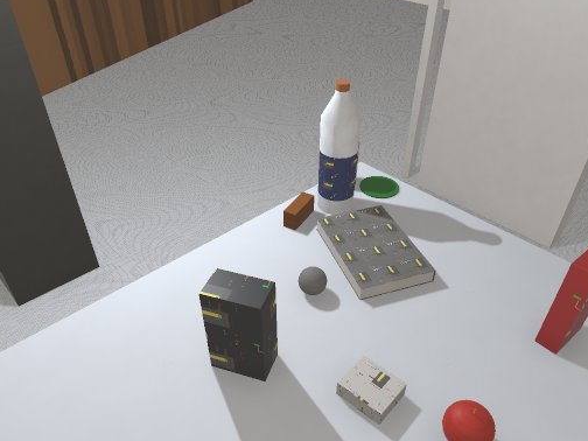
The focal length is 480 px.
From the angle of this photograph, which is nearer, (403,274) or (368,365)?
(368,365)

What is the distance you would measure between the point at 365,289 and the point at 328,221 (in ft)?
0.728

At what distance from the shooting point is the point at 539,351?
844 mm

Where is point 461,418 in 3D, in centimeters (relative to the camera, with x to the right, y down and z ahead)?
(23.7, 28.0, 67.4)

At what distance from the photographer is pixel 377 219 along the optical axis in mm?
1105

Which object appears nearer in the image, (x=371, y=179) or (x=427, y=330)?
(x=427, y=330)

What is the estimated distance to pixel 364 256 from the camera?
39.52 inches

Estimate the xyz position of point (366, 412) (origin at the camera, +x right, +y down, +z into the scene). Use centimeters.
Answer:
(11.3, 29.8, 74.0)

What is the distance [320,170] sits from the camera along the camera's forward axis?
113.3cm

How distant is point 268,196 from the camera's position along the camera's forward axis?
2.465 m

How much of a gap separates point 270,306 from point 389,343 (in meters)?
0.258

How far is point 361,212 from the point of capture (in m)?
1.126

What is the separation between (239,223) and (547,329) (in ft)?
5.318

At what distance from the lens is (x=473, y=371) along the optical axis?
2.661 feet

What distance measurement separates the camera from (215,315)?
734 millimetres

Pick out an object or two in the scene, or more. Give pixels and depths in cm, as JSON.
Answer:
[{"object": "book", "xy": [373, 252], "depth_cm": 101.3}, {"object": "coaster", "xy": [379, 187], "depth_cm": 126.3}, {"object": "bottle", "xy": [338, 152], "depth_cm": 107.1}, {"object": "box", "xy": [578, 295], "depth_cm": 76.2}]

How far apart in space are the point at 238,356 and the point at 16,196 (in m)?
1.279
